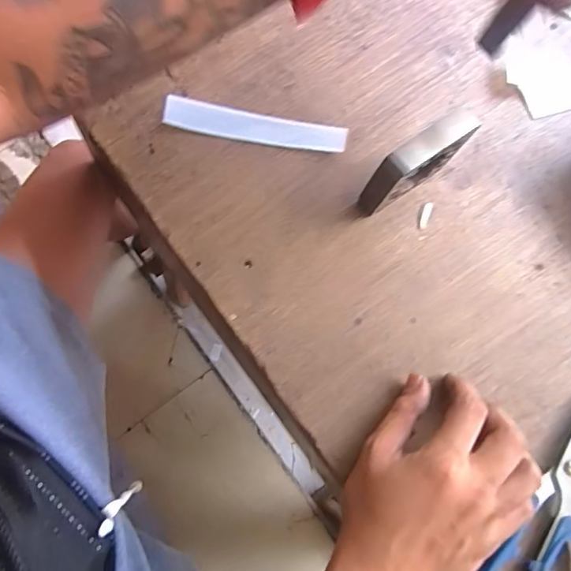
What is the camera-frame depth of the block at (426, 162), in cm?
36.0
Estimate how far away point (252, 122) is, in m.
0.403
